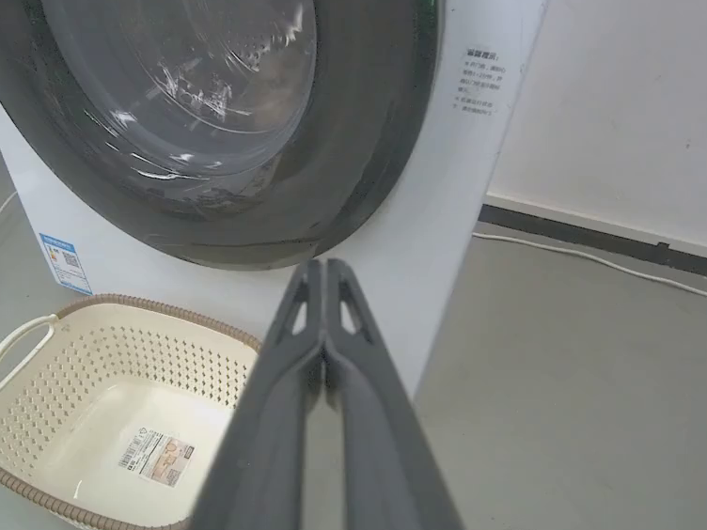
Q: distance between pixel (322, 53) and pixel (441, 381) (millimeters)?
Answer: Roughly 535 mm in a straight line.
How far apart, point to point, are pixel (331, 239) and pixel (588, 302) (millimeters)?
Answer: About 653 mm.
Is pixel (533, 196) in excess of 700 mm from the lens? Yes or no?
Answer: yes
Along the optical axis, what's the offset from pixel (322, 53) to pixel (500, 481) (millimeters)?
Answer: It's 279 mm deeper.
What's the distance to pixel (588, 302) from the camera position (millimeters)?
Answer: Approximately 886 mm.
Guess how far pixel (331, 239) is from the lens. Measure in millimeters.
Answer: Looks like 422 mm.
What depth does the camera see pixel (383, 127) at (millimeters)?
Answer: Maybe 339 mm.
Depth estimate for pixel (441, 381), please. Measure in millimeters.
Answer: Approximately 724 mm.
